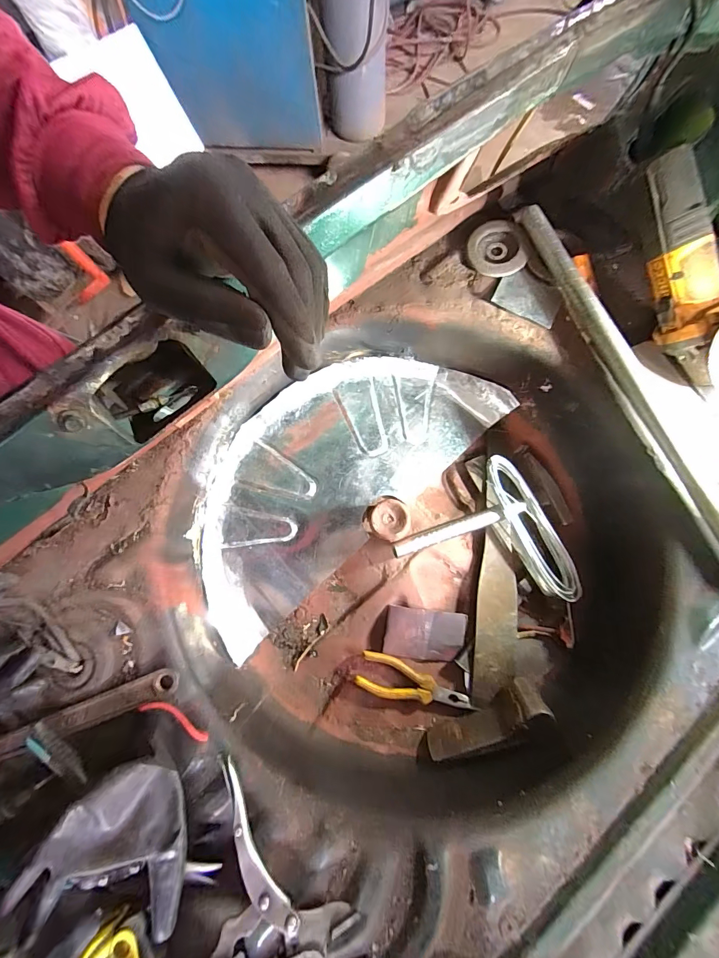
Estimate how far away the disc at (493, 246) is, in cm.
52.7
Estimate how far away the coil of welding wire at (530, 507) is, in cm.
55.2
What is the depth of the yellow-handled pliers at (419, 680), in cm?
52.0
